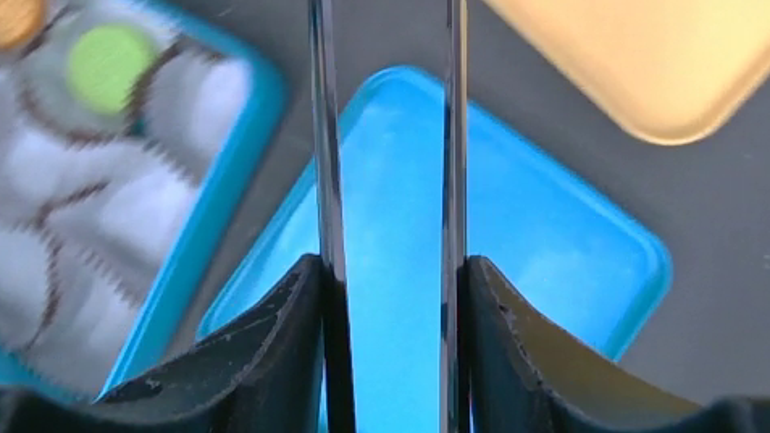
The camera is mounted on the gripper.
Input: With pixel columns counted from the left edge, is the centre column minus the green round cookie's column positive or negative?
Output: positive
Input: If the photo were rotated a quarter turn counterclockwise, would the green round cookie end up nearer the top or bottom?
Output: bottom
